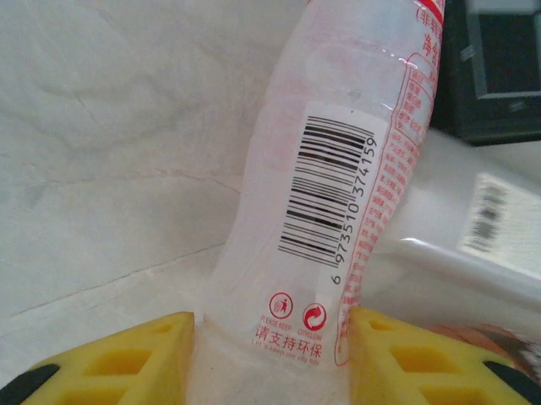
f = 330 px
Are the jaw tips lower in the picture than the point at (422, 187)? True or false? True.
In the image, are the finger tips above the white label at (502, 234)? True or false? False.
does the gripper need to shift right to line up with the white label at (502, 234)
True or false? true
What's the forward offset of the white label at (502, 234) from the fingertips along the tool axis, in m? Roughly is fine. Measured along the approach axis, the fingertips are short of the white label at (502, 234) by 0.04 meters.
